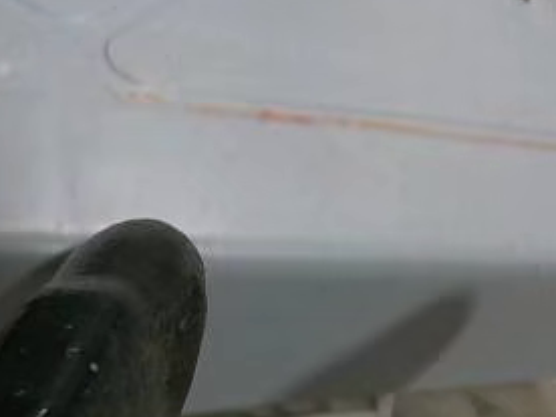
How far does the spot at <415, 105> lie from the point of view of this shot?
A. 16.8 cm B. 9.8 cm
A.
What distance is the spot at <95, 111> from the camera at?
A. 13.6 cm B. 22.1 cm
A.
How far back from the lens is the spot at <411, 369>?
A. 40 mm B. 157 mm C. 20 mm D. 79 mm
B.
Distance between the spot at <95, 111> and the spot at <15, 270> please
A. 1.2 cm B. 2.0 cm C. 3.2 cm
C.
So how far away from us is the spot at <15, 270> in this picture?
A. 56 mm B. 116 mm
B.
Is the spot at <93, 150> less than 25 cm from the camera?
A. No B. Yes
B.
